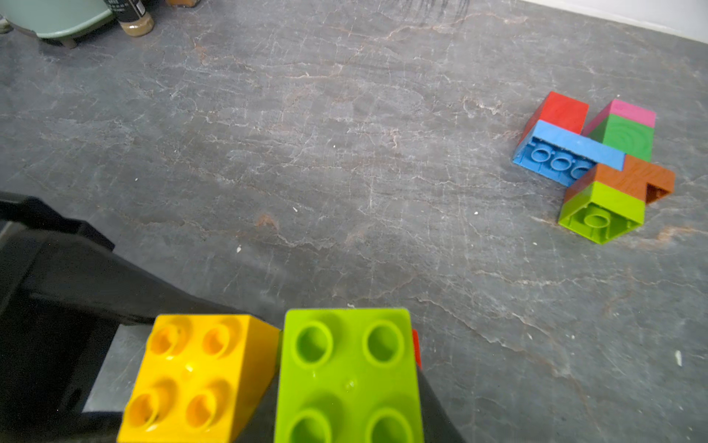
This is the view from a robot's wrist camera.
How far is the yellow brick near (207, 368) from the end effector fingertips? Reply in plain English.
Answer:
Straight-line range from the fingertips to the yellow brick near (207, 368): 48 millimeters.
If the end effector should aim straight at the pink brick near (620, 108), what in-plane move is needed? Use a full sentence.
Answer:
In its own frame, the gripper should go toward the pink brick near (620, 108) by 230 millimeters right and 74 millimeters up.
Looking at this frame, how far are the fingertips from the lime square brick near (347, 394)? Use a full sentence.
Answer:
The lime square brick near (347, 394) is located 44 millimeters from the end effector's fingertips.
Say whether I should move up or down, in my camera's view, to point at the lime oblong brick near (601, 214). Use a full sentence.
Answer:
To line up on the lime oblong brick near (601, 214), the camera view shows the gripper should go up.
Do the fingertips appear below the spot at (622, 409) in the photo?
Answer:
No.
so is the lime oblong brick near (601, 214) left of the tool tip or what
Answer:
no
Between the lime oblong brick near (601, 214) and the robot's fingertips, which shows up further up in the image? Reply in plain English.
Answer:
The lime oblong brick near (601, 214) is further up in the image.
